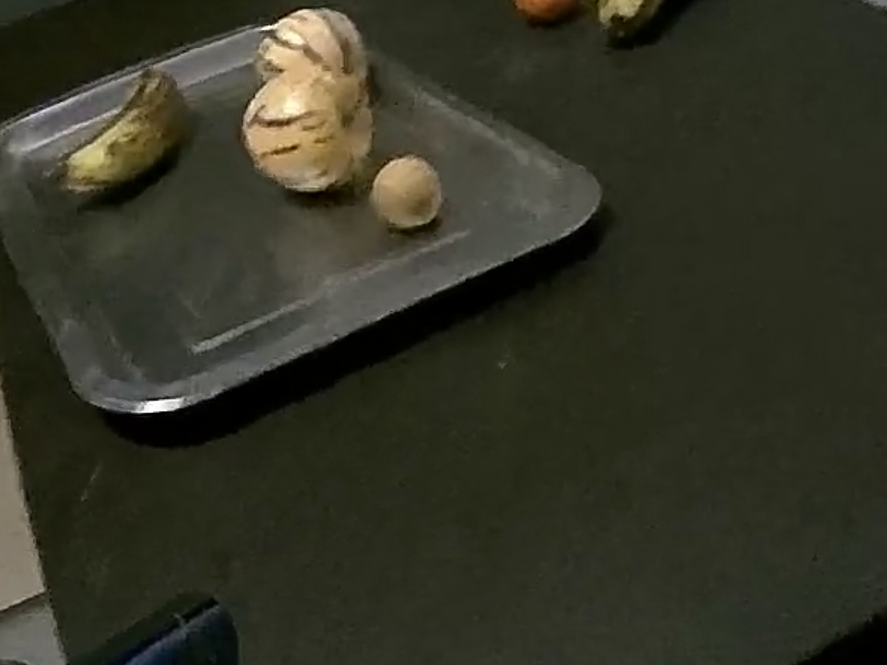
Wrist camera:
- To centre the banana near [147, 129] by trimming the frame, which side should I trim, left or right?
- right
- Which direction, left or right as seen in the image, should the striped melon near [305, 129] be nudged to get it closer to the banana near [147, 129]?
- left
